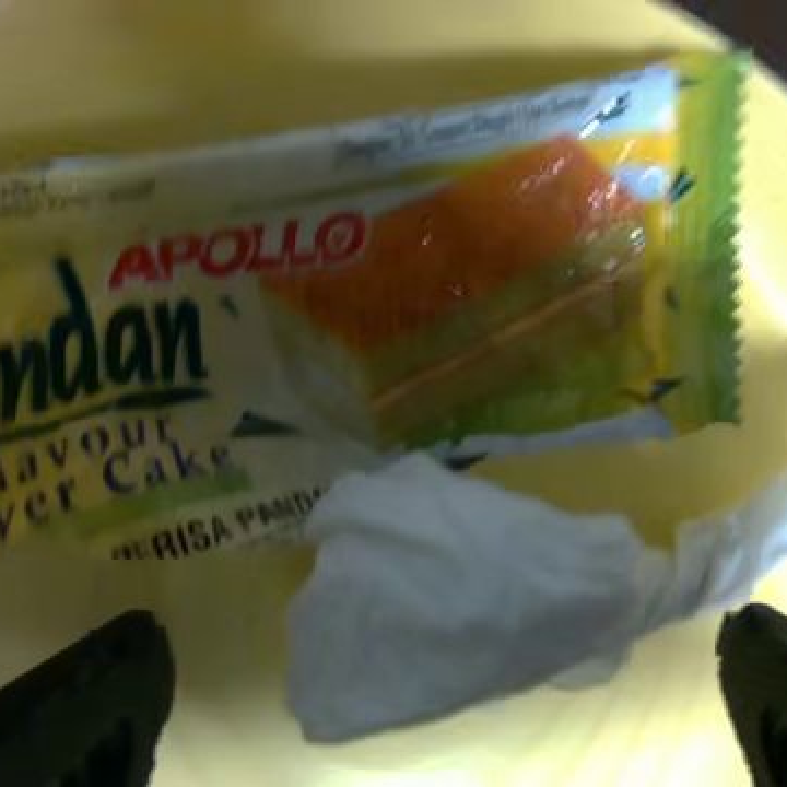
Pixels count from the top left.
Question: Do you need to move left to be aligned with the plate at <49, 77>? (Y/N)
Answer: Y.

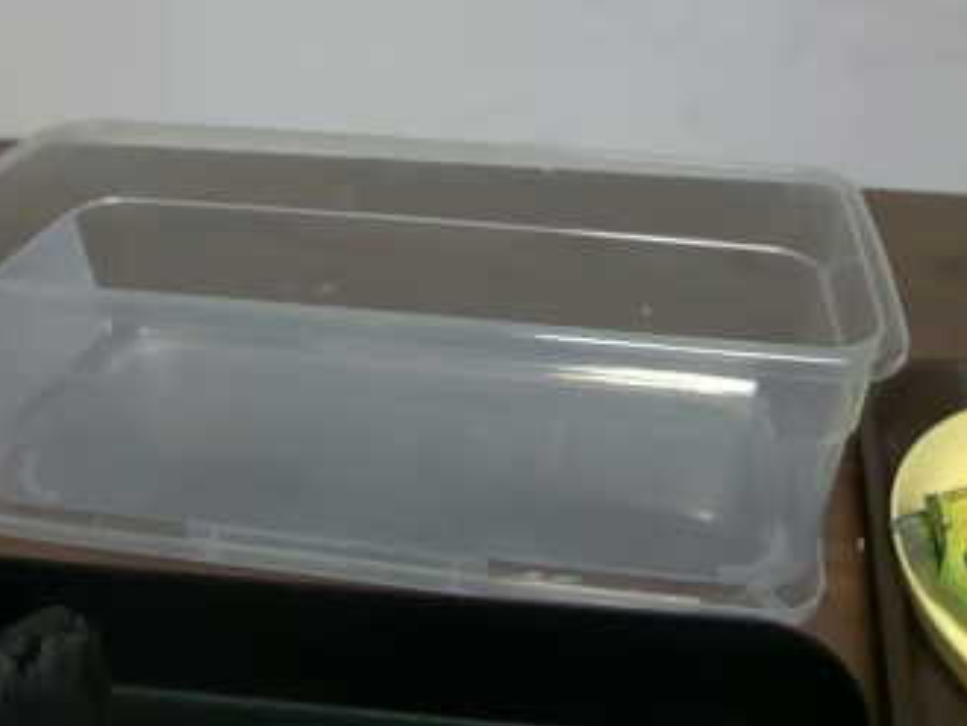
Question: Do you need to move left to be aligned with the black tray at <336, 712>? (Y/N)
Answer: Y.

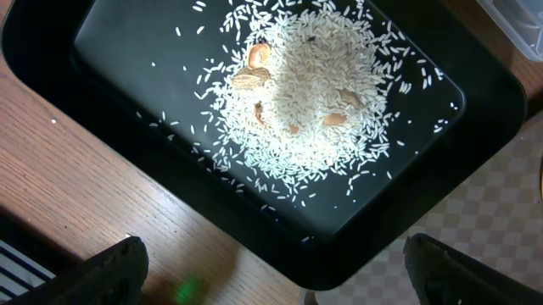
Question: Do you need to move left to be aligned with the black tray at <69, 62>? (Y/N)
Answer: Y.

